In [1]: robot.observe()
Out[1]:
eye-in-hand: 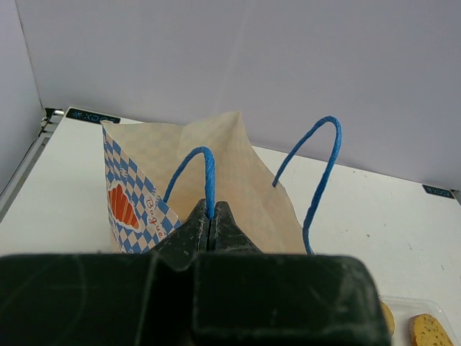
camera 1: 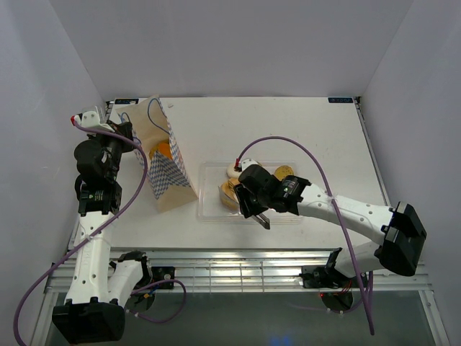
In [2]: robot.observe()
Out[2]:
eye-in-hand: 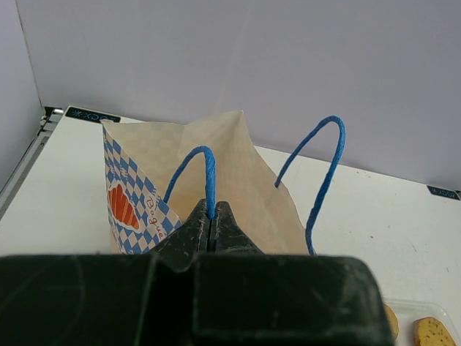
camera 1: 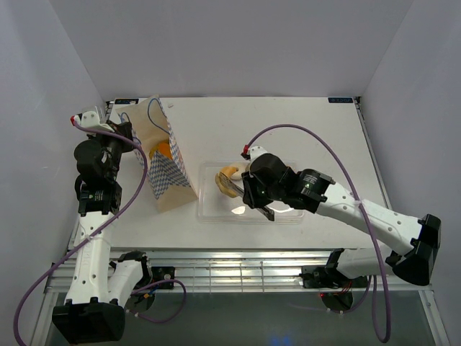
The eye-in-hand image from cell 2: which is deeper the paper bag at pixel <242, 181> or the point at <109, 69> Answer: the point at <109, 69>
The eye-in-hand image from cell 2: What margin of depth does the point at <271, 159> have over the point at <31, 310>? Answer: 67.9 cm
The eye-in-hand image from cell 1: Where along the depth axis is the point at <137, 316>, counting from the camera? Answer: 3.7 cm
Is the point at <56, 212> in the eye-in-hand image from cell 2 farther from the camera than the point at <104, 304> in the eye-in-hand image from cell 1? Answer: yes
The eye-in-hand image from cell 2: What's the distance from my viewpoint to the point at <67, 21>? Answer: 49.8 cm
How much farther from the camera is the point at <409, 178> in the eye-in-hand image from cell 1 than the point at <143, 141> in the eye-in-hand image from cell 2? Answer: 54.2 cm
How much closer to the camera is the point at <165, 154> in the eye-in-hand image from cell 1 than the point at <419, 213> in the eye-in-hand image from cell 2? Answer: 42.5 cm
